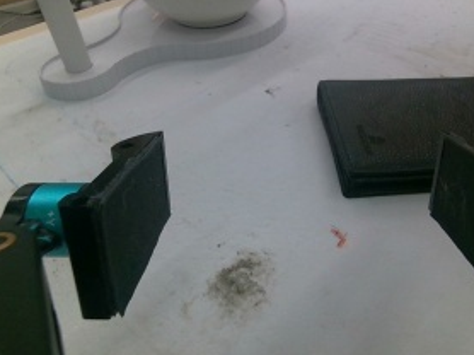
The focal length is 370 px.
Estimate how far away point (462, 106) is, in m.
0.242
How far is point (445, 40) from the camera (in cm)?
36.0
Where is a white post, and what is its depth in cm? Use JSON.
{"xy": [65, 38], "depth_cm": 27.1}
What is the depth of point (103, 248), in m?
0.068
